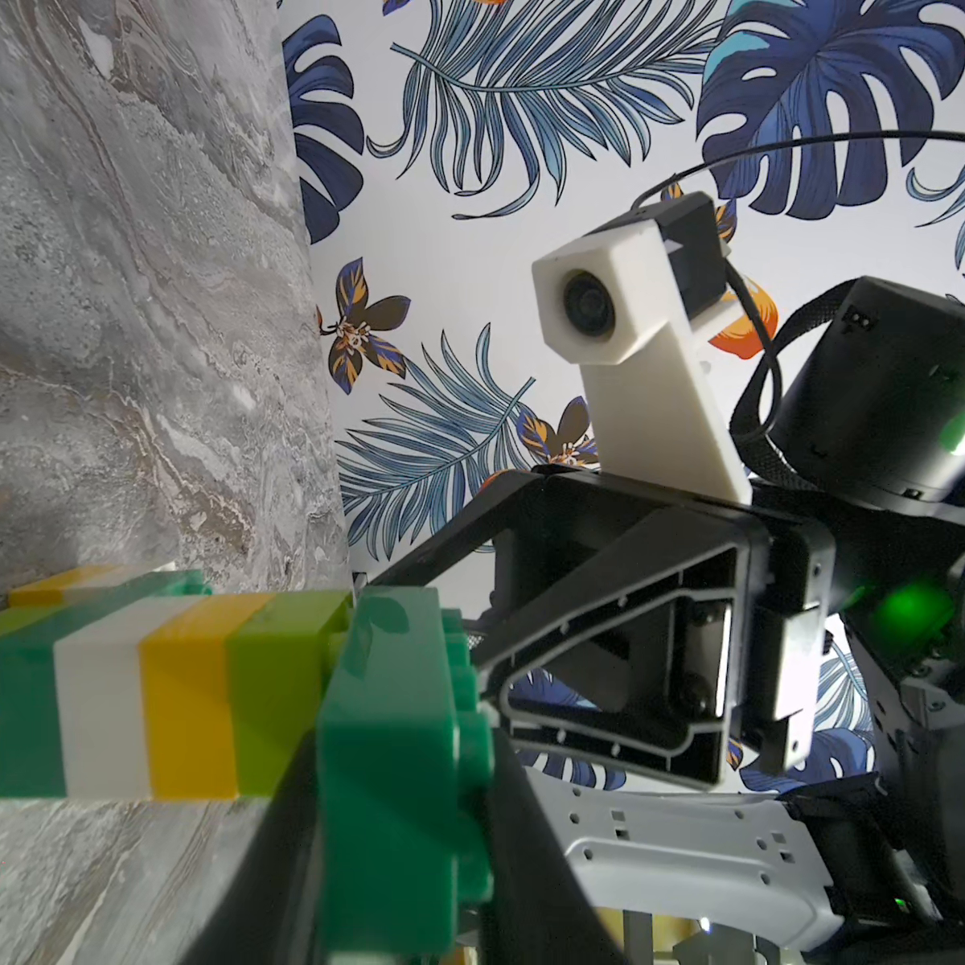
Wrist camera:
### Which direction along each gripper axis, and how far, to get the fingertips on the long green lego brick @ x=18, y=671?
Left 7.9 cm; up 0.2 cm; forward 1.8 cm.

